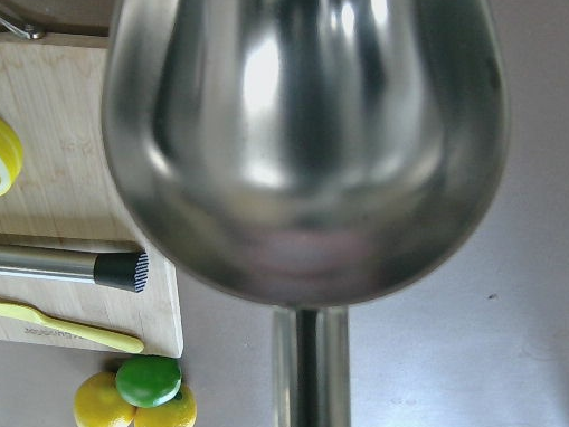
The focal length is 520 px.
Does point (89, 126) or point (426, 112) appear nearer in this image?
point (426, 112)

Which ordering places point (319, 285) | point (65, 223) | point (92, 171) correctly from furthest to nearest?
1. point (65, 223)
2. point (92, 171)
3. point (319, 285)

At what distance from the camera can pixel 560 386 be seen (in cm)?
53.9

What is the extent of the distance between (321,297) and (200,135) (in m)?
0.04

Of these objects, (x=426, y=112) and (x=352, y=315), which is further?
(x=352, y=315)

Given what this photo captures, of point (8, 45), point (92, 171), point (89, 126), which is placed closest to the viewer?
point (8, 45)

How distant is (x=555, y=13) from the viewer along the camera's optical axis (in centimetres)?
28.3

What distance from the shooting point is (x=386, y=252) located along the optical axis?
0.11 metres

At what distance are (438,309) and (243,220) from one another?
39.7 centimetres

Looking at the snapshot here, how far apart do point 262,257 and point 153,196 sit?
2.9cm

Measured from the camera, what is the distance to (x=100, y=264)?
395 mm

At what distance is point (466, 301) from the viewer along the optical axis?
45.5 cm

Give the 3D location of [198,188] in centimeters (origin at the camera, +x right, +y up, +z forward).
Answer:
(-1.8, 0.5, 10.7)

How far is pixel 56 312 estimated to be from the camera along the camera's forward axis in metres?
0.48

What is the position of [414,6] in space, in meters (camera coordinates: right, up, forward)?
(0.031, 0.049, 0.123)

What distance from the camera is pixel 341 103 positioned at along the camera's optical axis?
4.10 inches

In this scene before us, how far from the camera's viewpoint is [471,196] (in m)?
0.14

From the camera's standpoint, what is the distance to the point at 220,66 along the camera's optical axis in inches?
4.17

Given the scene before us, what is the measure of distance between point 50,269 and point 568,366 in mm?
482

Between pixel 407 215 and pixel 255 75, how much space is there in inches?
1.73

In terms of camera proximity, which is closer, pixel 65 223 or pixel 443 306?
pixel 65 223

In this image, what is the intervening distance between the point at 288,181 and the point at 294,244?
0.50 inches

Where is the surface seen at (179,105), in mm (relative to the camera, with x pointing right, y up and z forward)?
(-22, 22, 106)
